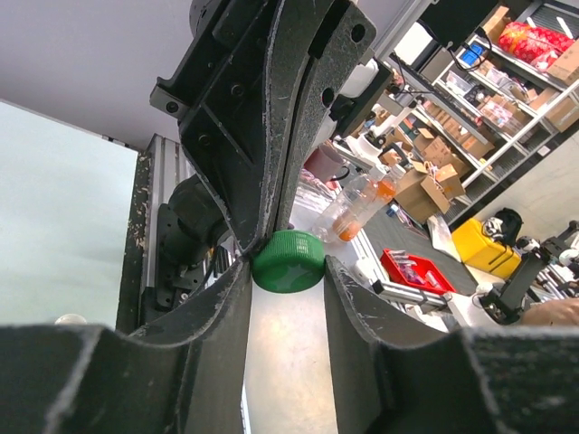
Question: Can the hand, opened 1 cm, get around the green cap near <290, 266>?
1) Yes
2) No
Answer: 2

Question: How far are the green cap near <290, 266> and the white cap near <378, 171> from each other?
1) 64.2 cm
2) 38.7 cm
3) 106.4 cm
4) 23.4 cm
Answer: 1

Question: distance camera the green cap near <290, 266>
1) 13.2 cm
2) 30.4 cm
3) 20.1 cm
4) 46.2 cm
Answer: 1

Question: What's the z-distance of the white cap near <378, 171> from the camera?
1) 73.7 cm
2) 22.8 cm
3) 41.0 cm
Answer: 1

